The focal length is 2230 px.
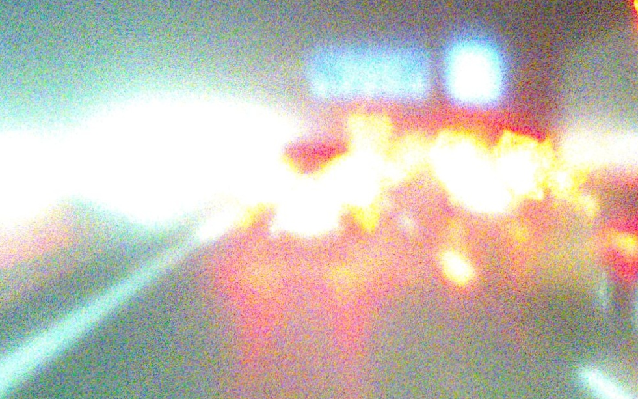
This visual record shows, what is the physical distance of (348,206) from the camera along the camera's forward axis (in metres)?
29.5

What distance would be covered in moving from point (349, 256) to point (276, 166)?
5.03 ft

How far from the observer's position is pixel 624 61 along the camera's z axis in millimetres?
40913

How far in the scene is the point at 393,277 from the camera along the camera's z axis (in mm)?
29510

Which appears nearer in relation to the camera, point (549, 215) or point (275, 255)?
point (275, 255)

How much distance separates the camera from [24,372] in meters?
15.6

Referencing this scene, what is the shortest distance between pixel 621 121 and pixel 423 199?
1231cm

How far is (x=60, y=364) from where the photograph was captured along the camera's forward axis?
16.3 m

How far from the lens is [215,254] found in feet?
97.5

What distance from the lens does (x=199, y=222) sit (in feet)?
96.9

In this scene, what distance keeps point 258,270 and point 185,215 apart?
47.6 inches

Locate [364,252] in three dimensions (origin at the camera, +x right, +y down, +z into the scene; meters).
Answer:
(0.60, 0.69, 29.46)

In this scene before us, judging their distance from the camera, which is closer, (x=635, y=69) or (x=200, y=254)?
(x=200, y=254)

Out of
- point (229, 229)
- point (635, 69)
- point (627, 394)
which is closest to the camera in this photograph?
point (627, 394)

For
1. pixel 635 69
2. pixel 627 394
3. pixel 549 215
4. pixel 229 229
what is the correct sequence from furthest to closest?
1. pixel 549 215
2. pixel 635 69
3. pixel 229 229
4. pixel 627 394

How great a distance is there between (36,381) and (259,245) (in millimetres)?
14827

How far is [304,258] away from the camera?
29540 mm

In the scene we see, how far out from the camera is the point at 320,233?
29327 millimetres

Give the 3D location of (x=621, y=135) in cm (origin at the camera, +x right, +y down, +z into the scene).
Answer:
(558, -117, 4098)

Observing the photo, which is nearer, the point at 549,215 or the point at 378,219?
the point at 378,219

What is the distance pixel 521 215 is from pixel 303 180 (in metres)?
20.0

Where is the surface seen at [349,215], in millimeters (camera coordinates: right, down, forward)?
(400, 203, 29410)

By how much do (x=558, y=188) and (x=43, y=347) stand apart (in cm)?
3287
